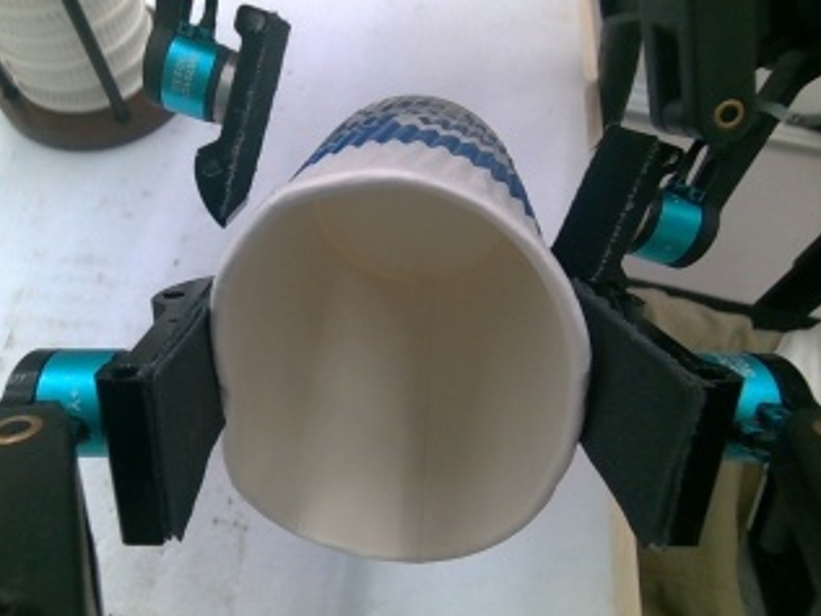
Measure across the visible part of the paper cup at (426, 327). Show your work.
True span ~ 5.6 cm
Endpoints: (214, 348), (581, 313)
Span in the image = sqrt((581 - 214)**2 + (348 - 313)**2) = 369 px
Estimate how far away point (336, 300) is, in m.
0.147
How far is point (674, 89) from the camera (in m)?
0.108
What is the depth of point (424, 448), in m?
0.111
